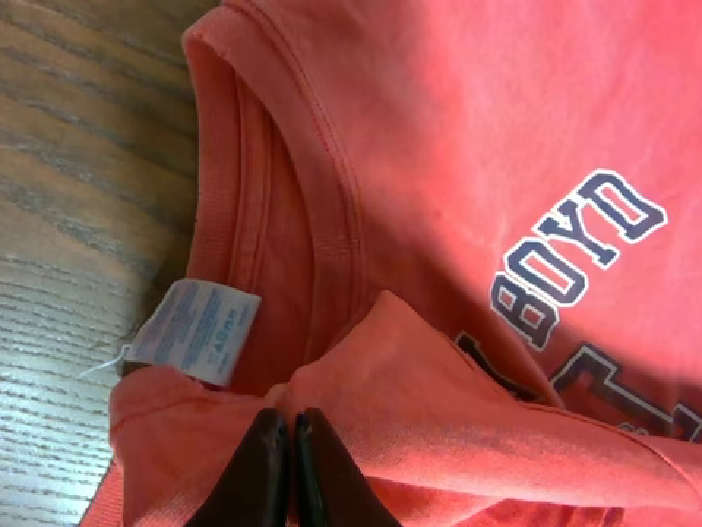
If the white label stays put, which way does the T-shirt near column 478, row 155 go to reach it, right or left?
left

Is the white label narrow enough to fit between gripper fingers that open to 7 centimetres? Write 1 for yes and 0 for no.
1

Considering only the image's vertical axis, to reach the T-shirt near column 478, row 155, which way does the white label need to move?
up

